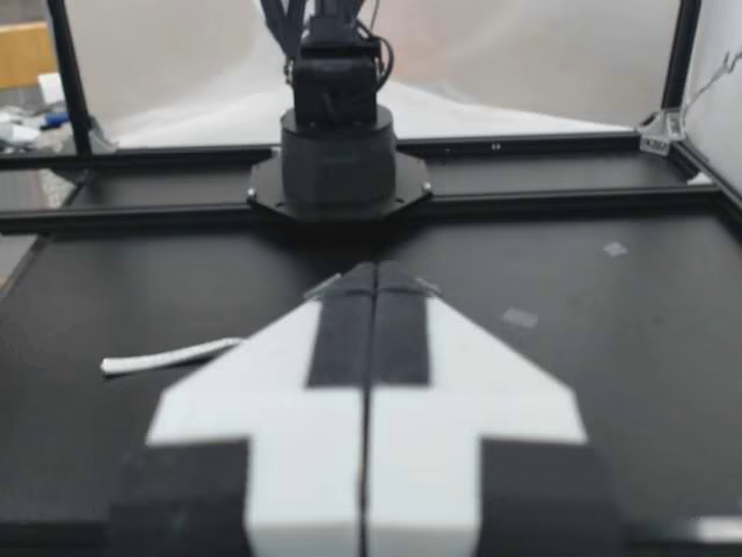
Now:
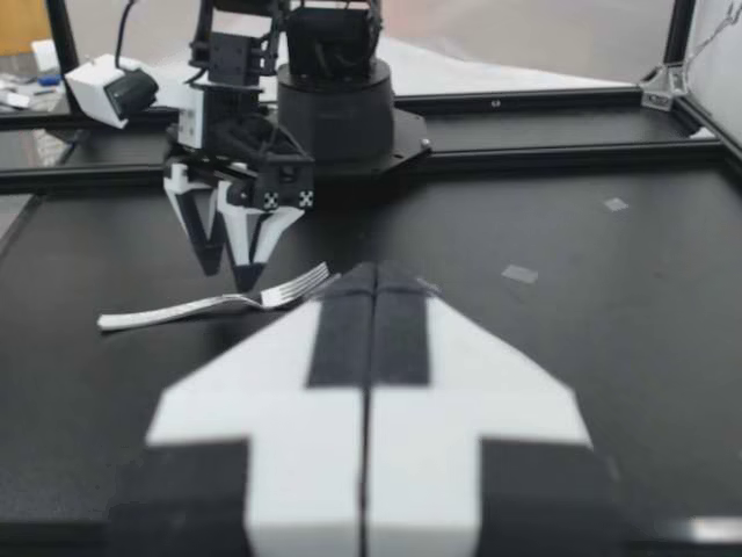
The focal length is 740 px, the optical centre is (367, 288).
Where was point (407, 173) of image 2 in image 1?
[408, 217]
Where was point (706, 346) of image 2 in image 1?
[706, 394]
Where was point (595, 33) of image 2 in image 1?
[593, 78]
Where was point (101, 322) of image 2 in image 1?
[104, 366]
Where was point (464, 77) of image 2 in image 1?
[465, 120]
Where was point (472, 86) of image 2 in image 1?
[473, 129]
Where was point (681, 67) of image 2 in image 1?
[678, 113]
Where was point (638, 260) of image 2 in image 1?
[637, 306]
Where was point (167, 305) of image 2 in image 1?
[170, 349]
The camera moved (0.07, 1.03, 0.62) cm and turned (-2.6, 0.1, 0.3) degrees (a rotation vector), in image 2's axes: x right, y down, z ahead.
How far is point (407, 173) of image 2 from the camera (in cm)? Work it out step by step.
Match in image 1: (408, 217)
Lens distortion: small
Corrected for the turn = (408, 217) rotated by (2.6, -0.1, -0.3) degrees = (406, 183)
Disparity in y = 183 − 173 = 10 px
Pixels from centre = 183 − 288 = -105 px
Depth = (focal length × move down − pixels from centre × move ahead) / disparity = (740 × 1.03 − (-105) × 0.62) / 10 = (762.2 − (-65.1)) / 10 = 827.3 / 10 = 82.7 cm
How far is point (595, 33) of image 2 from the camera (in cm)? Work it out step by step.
Match in image 1: (593, 78)
Lens distortion: small
Corrected for the turn = (593, 78) rotated by (2.6, -0.1, -0.3) degrees = (594, 40)
Disparity in y = 40 − 33 = 7 px, too small to triangulate
Depth ≈ 105.1 cm
